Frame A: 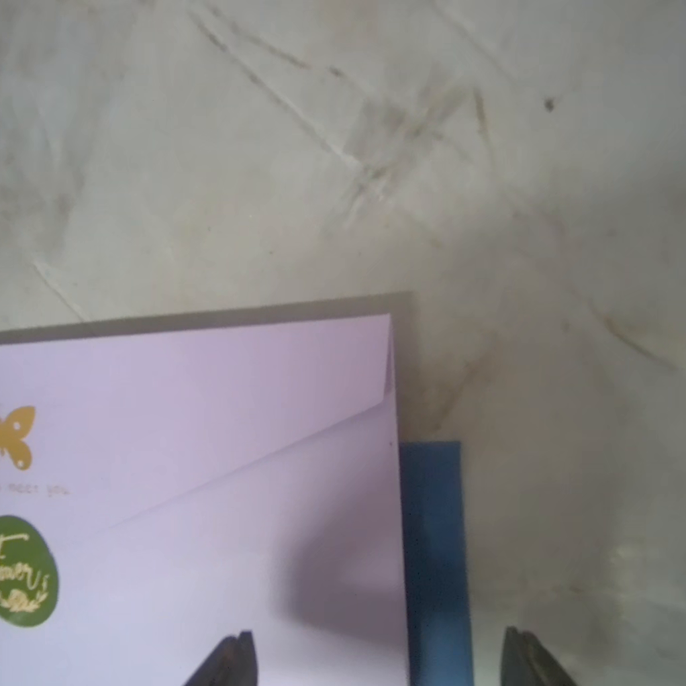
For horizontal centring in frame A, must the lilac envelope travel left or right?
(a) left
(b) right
(b) right
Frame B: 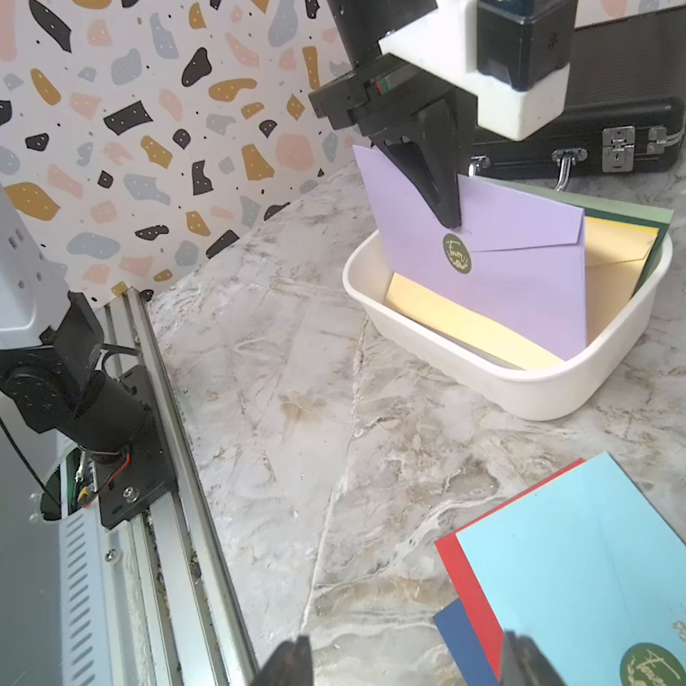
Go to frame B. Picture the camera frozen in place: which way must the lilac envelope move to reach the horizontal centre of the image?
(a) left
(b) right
(a) left
